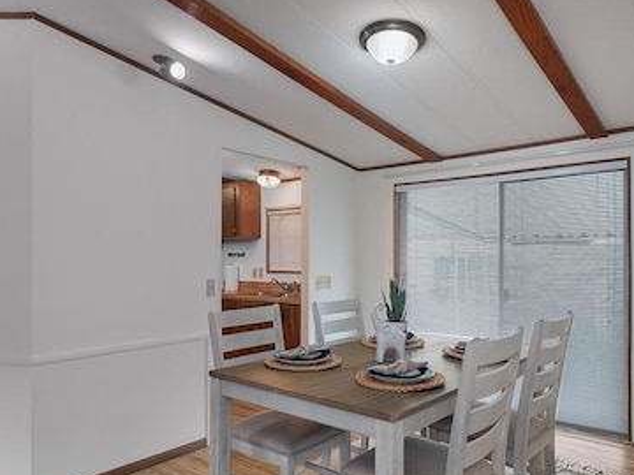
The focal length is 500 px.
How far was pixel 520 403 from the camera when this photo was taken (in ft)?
6.87

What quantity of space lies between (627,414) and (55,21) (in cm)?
419

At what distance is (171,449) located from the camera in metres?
3.05

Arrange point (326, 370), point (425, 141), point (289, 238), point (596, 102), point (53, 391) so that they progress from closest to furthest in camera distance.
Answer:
point (326, 370)
point (53, 391)
point (596, 102)
point (425, 141)
point (289, 238)

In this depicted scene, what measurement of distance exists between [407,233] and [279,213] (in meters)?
1.75

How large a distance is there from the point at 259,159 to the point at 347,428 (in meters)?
2.63

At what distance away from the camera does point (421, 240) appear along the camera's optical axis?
14.7 ft

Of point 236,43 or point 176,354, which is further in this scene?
point 176,354

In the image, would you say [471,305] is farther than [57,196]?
Yes

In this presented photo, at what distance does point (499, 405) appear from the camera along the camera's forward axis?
1736 mm

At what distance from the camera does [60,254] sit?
254 centimetres

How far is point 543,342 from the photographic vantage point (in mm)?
2224

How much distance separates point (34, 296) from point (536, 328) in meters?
2.32

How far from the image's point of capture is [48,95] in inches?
99.1

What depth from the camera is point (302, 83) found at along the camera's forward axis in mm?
2886

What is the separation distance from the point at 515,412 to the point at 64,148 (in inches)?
99.2

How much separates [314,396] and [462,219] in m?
2.92

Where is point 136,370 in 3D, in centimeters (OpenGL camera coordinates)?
(-106, -78, -288)

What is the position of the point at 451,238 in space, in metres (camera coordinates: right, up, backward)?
(1.12, -0.02, -4.32)

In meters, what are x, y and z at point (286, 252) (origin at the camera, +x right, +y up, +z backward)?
(-0.36, -0.18, -5.71)

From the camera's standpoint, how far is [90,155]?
2703mm

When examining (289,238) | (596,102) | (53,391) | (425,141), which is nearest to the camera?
(53,391)

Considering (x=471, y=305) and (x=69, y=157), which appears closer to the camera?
(x=69, y=157)
